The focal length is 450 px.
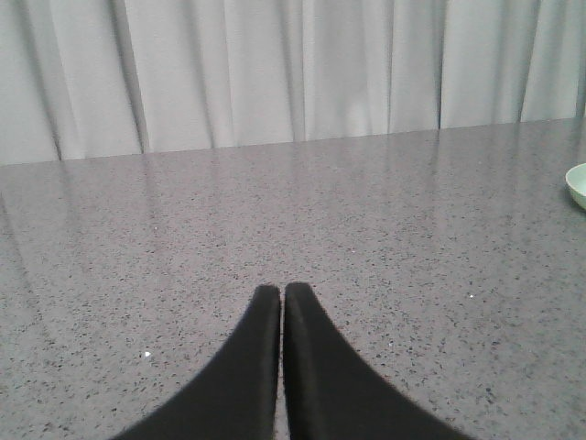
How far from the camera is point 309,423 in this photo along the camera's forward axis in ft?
0.202

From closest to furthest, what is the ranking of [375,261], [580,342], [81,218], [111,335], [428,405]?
1. [428,405]
2. [580,342]
3. [111,335]
4. [375,261]
5. [81,218]

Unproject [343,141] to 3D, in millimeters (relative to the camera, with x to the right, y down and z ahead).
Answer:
(102, -94, 746)

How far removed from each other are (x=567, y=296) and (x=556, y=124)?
0.554m

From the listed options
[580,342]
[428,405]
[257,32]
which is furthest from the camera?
[257,32]

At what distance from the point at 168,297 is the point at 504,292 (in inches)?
9.78

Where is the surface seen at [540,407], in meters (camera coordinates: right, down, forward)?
(0.132, 0.107, 0.232)

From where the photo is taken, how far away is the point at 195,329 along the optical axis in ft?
1.017

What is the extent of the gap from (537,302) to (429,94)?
1.728 ft

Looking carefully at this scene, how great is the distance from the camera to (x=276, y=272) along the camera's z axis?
372 mm

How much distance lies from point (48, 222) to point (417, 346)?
0.416 metres

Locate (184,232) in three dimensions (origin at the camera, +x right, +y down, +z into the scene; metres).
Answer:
(-0.099, 0.035, 0.459)

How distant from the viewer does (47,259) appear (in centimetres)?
42.1

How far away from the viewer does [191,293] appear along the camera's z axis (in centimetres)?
35.2

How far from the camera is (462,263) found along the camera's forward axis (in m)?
0.367

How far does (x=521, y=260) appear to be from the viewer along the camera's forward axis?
365 mm

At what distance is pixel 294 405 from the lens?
8.8 cm

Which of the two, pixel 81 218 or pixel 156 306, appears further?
pixel 81 218

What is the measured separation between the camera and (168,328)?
0.312 metres

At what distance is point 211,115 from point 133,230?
33.2 centimetres

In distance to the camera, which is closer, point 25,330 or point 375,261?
point 25,330

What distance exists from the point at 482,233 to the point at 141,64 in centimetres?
54.8
